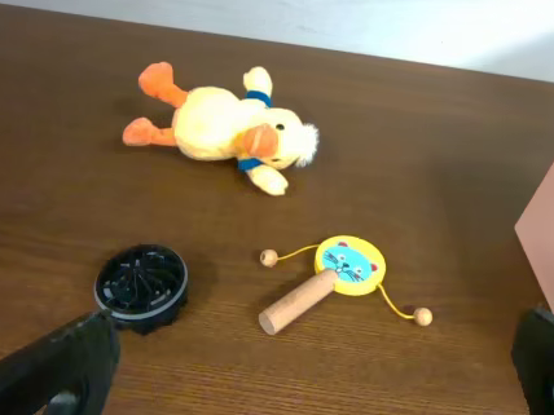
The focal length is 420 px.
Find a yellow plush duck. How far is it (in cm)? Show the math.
Location: (227, 128)
Edge pixels: (141, 87), (316, 148)
Apparent size = sqrt((316 - 141)**2 + (148 - 87)**2) = 185 px
Actual size ~ 15.3 cm
Distance from the camera = focal length * actual size / apparent size = 420 * 15.3 / 185 = 34.7 cm
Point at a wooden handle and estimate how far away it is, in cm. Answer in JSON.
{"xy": [289, 307], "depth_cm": 25.1}
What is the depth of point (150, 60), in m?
0.506
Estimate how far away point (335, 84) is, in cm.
51.5
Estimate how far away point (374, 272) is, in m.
0.287
